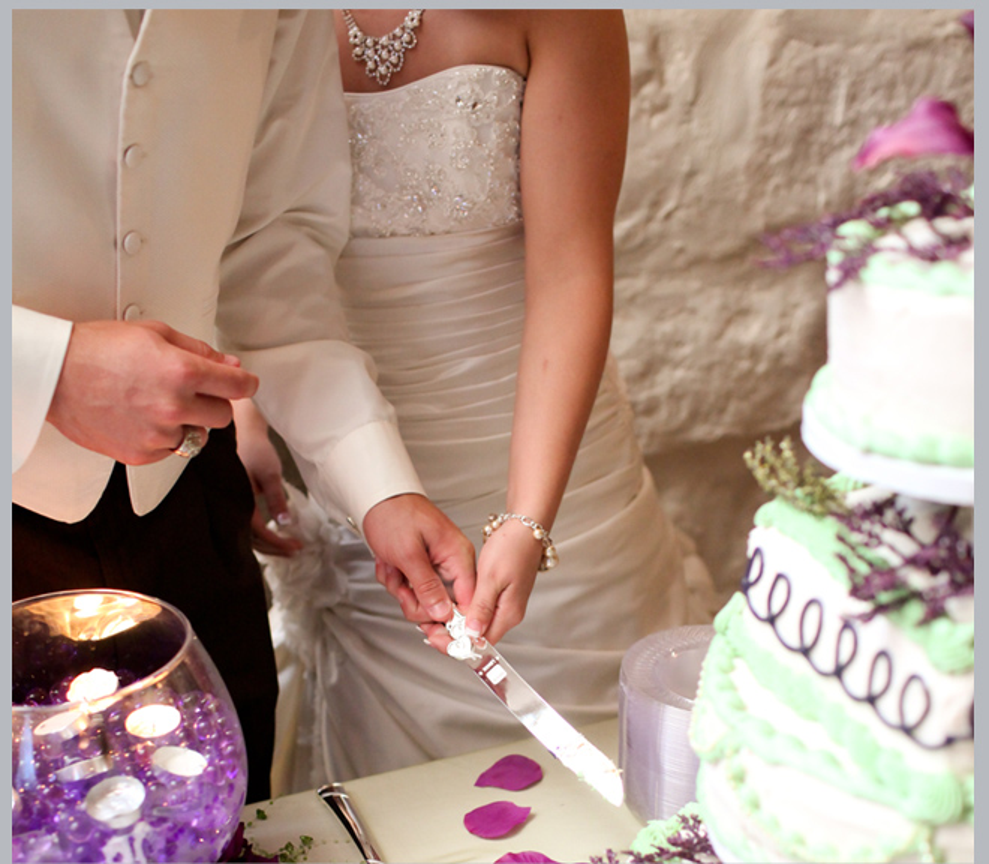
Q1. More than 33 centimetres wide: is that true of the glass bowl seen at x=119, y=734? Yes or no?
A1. no

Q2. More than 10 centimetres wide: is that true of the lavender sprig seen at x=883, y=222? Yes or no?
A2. no

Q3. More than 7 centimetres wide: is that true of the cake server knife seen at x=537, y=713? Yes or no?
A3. no

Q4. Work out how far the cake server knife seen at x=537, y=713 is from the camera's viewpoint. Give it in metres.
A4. From the lens, the cake server knife seen at x=537, y=713 is about 1.397 metres away.

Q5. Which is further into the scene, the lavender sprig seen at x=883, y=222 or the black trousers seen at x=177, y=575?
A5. In terms of distance to the camera, between the lavender sprig seen at x=883, y=222 and the black trousers seen at x=177, y=575 the larger belongs to the black trousers.

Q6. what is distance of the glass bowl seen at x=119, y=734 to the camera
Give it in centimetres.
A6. Measured from the camera, the glass bowl seen at x=119, y=734 is 115.9 centimetres away.

